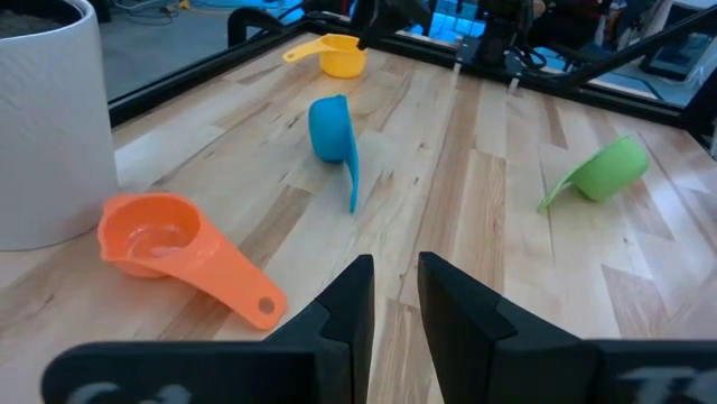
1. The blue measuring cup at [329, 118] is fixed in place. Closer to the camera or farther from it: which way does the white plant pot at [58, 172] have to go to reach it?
farther
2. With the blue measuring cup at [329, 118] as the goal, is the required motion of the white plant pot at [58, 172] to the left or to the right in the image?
right
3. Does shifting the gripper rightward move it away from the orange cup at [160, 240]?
yes
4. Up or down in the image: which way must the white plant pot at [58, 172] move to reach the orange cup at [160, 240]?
down
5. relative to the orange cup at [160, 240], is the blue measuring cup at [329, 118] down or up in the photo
up
